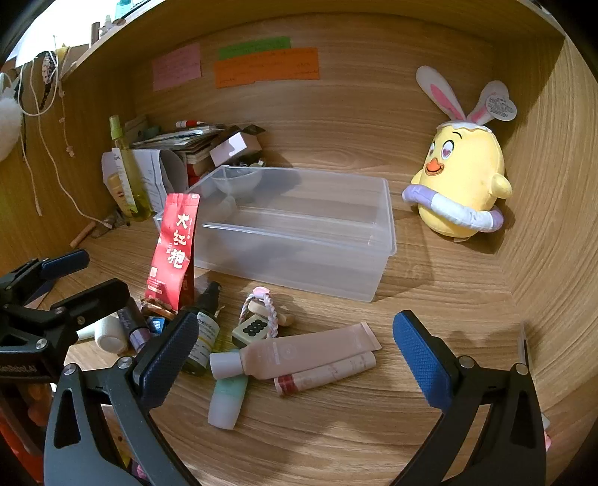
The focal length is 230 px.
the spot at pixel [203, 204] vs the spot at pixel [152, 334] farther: The spot at pixel [203, 204].
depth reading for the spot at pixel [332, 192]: 12.8 inches.
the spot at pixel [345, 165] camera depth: 16.0 inches.
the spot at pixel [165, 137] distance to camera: 13.7 inches.
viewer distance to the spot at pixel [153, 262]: 8.8 inches.
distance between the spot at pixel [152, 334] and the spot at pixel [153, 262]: 3.1 inches.
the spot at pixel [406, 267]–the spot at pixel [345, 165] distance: 9.3 inches.
